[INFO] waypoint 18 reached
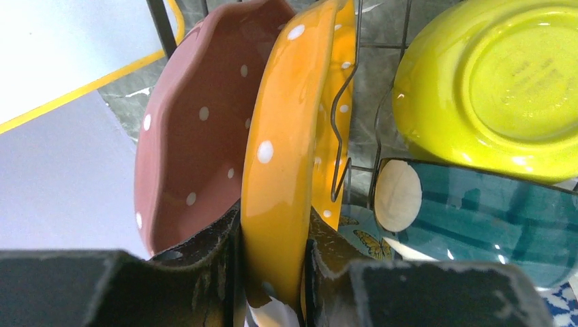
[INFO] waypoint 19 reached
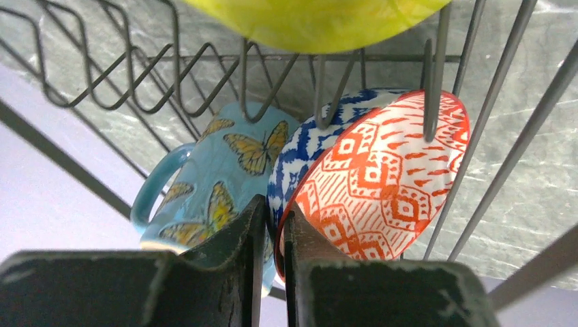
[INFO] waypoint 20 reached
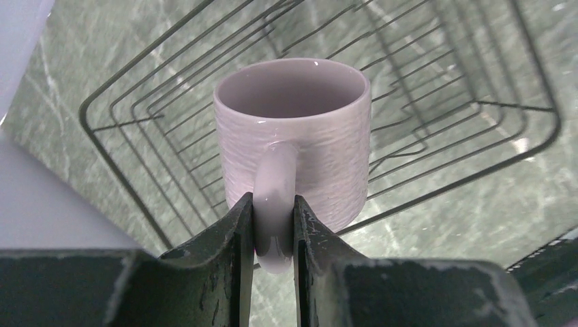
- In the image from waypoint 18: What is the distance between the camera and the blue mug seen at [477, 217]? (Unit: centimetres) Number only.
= 13.6
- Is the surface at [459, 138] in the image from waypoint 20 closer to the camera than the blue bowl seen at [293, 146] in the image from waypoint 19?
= Nope.
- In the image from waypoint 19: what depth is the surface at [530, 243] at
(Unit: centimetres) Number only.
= 27.3
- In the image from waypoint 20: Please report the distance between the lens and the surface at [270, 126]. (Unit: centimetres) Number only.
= 14.9
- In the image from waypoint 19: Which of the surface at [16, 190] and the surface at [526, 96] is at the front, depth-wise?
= surface at [526, 96]
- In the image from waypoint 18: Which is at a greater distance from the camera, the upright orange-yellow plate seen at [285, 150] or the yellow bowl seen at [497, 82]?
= yellow bowl
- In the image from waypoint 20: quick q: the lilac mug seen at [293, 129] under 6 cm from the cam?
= Nope.
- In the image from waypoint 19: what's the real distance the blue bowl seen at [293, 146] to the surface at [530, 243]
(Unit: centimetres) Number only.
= 28.5
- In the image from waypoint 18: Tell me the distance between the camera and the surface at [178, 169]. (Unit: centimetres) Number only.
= 12.0
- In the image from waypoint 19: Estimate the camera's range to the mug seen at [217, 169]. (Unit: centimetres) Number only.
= 17.2
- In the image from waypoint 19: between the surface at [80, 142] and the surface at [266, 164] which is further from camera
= surface at [80, 142]
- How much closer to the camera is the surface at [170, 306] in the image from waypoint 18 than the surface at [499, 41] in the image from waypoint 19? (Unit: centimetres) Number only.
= 9.6
